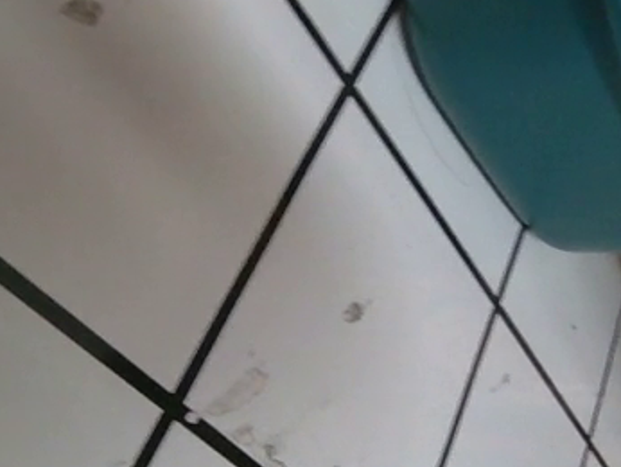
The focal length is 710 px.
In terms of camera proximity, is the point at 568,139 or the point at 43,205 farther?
the point at 568,139

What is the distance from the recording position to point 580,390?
0.976 ft

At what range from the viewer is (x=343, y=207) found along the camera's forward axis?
0.191m

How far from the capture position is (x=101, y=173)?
0.451 feet

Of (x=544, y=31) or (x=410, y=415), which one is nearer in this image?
(x=544, y=31)

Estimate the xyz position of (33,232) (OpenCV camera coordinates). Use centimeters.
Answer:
(-5.0, 0.0, 12.6)

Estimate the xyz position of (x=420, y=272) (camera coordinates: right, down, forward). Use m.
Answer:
(0.033, 0.012, 0.216)

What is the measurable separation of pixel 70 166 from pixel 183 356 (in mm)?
45

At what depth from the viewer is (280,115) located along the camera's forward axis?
0.176 metres

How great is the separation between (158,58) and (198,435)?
8.0 centimetres

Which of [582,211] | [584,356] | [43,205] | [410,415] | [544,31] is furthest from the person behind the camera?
[584,356]

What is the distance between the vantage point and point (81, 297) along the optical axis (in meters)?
0.131

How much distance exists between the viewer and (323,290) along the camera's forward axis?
0.182 meters

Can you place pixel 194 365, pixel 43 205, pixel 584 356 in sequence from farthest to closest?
pixel 584 356
pixel 194 365
pixel 43 205

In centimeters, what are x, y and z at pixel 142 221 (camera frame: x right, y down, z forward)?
(-3.4, -0.2, 14.3)

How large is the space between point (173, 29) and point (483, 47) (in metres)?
0.088

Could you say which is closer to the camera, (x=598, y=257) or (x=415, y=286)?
(x=415, y=286)

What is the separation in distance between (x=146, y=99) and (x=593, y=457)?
0.836 feet

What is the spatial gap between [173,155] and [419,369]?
0.339 feet

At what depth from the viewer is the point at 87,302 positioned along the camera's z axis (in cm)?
13.2

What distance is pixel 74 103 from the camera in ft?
0.441

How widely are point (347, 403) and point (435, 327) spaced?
1.85 inches

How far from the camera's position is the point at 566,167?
21.8cm
